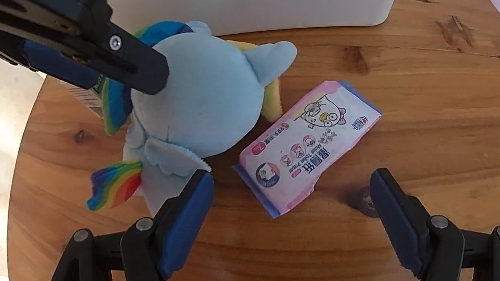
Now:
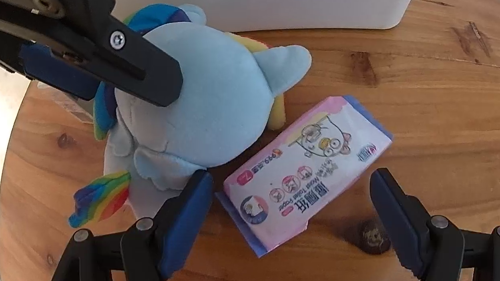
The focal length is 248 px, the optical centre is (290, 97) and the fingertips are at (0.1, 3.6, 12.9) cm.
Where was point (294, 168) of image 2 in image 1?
[300, 137]
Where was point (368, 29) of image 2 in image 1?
[357, 26]
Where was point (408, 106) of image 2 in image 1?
[395, 89]
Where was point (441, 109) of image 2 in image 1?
[426, 91]
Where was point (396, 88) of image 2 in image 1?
[385, 75]
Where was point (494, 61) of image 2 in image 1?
[476, 49]
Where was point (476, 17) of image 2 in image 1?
[458, 11]
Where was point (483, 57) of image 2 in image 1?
[465, 46]
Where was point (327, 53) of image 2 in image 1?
[322, 48]
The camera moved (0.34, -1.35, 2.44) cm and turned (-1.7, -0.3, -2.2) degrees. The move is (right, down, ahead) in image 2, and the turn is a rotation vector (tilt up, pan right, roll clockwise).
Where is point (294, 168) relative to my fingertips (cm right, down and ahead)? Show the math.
In image 1: (300, 137)
Lens distortion: small
With the camera's turn undone = (300, 137) rotated by (1.7, 0.3, 2.2) degrees = (300, 130)
Parallax in y = 130 - 168 = -38 px
Pixels from centre = 130 - 97 = 33 px
Depth = (focal length · move down - pixels from centre · move ahead) / parallax = (248 · (-1.35) - 33 · 2.44) / (-38) = (-334.8 - 80.52) / (-38) = -415.32 / (-38) = 10.9 cm
Right of the camera = (x - centre x) · depth / focal length = (294 - 290) · 10.9 / 248 = 0.2 cm
Down from the camera = (y - centre y) · depth / focal length = (168 - 97) · 10.9 / 248 = 3.1 cm
Offset = (right, down, depth) - fingertips = (0.2, 3.1, 10.9) - (0.1, 3.6, 12.9) = (0.1, -0.5, -2.0) cm
Would closing now pinch that exact spot? yes
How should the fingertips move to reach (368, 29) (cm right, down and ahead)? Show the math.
In image 1: (357, 26)
Lens distortion: small
With the camera's turn undone = (357, 26) rotated by (1.7, 0.3, 2.2) degrees = (362, 21)
Parallax in y = 21 - 29 = -8 px, too small to triangulate
Depth ≈ 18.1 cm
Right of the camera ≈ 6.1 cm
Down from the camera ≈ -5.3 cm
Offset = (right, down, depth) - fingertips = (6.1, -5.3, 18.1) - (0.1, 3.6, 12.9) = (6.0, -8.9, 5.2) cm
Would closing now pinch that exact spot? no
